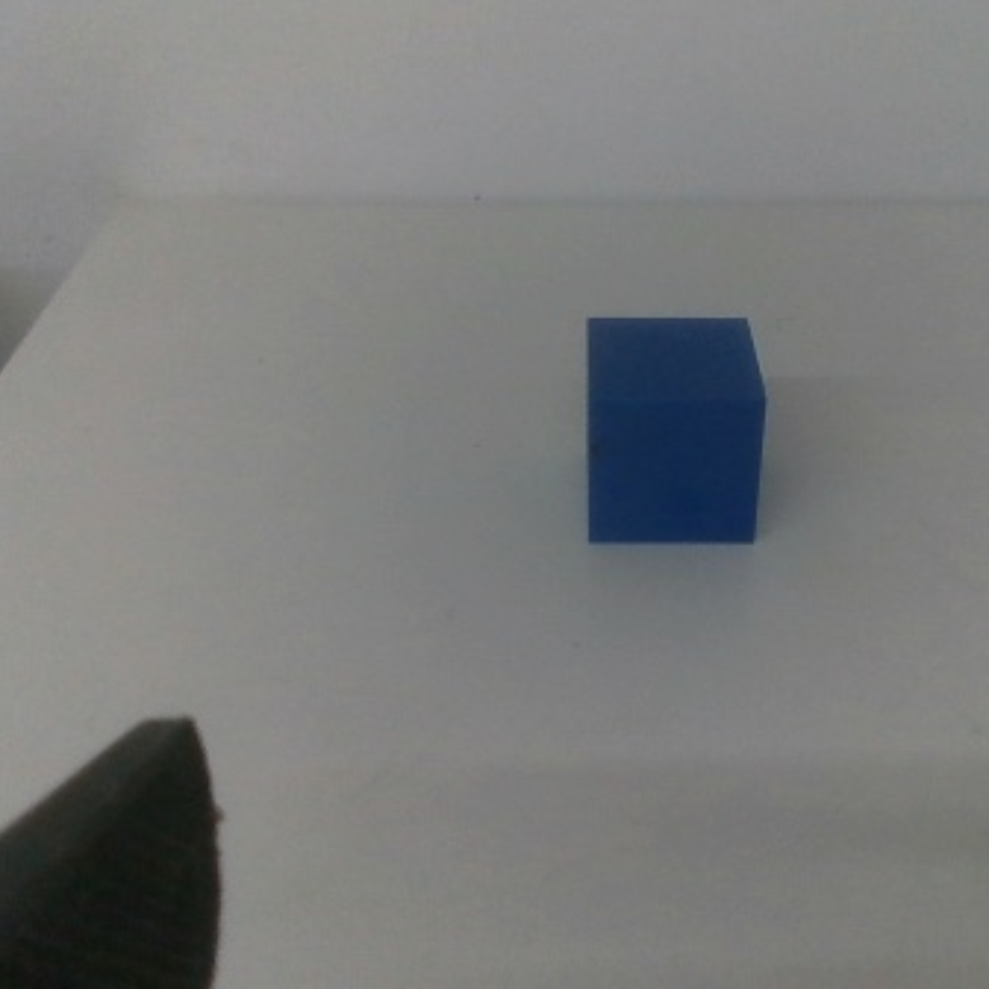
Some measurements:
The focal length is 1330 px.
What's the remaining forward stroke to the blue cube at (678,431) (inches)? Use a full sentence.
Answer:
The fingertips would draw even with the blue cube at (678,431) after a forward move of 9.8 inches.
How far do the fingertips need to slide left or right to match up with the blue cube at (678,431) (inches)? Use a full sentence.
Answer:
The side-to-side move that centers the gripper on the blue cube at (678,431) is 0.8 inches to the right.
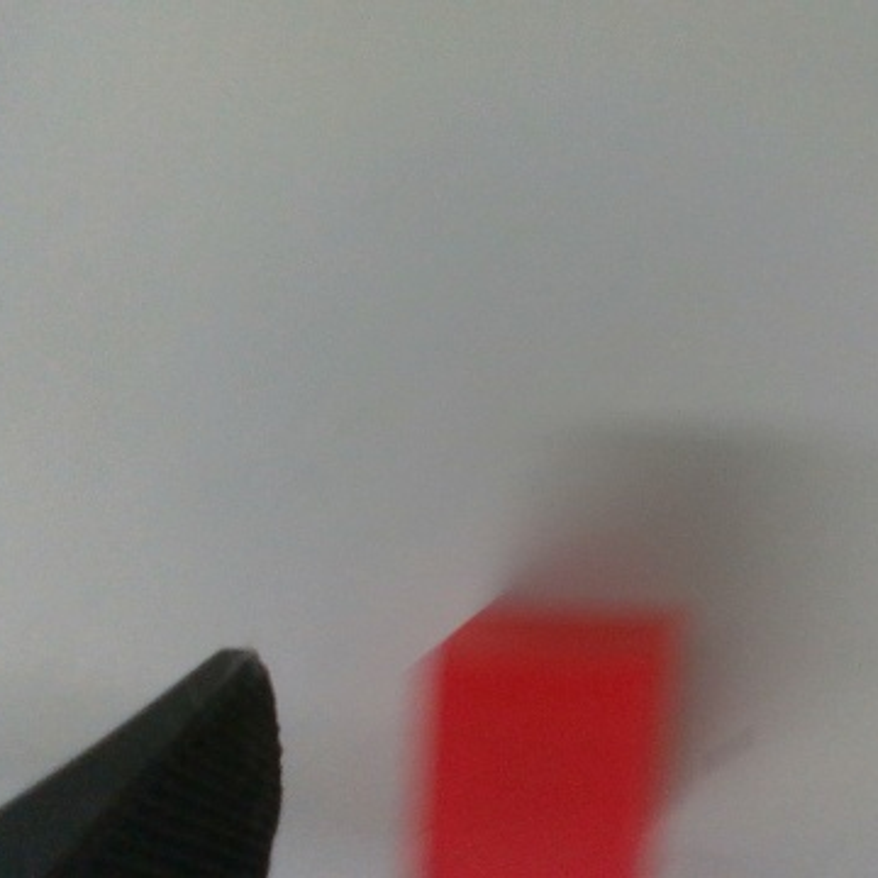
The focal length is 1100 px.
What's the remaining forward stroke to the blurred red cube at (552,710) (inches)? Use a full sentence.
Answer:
The fingertips would draw even with the blurred red cube at (552,710) after a forward move of 4.2 inches.
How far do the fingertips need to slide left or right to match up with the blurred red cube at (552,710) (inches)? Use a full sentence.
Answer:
The side-to-side move that centers the gripper on the blurred red cube at (552,710) is 0.3 inches to the left.
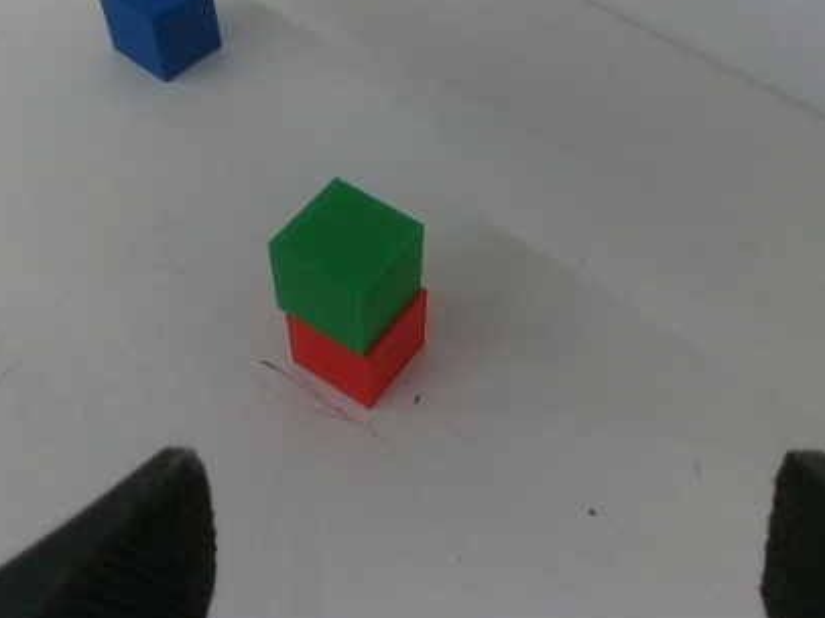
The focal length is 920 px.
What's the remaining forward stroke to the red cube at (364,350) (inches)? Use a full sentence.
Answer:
The fingertips would draw even with the red cube at (364,350) after a forward move of 11.6 inches.
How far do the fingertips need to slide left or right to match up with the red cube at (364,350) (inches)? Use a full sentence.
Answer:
The side-to-side move that centers the gripper on the red cube at (364,350) is 1.8 inches to the left.
